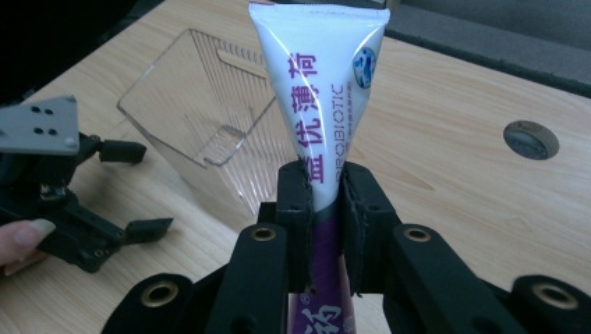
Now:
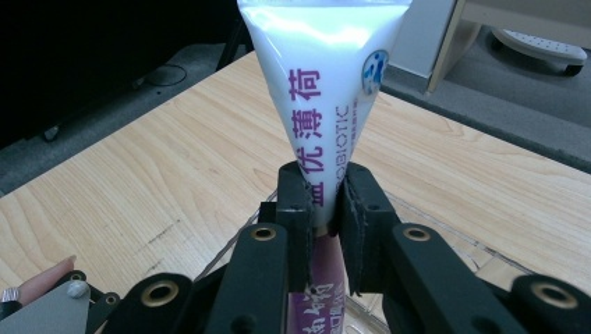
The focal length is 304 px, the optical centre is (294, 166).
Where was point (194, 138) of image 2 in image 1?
[144, 57]
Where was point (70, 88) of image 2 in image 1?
[37, 49]
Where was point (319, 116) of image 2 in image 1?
moved
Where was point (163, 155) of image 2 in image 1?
[122, 71]
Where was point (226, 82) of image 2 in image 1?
[166, 13]
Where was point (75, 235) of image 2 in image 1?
hidden
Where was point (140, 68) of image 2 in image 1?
[102, 23]
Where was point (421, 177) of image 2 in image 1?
hidden
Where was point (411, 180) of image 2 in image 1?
hidden
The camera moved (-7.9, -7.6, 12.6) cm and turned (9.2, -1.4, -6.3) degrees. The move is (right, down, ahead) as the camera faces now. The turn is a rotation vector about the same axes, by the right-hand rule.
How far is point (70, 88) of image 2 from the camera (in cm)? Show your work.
Match in image 1: (37, 49)
Lens distortion: small
Without the rotation = (37, 49) rotated by (-9.2, 1.4, 6.3) degrees = (73, 79)
Parallax in y = 79 - 88 = -9 px, too small to triangulate
Estimated depth ≈ 120.2 cm
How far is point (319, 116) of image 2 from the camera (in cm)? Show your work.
Match in image 1: it moved, so can't triangulate
Estimated depth ≈ 7.8 cm
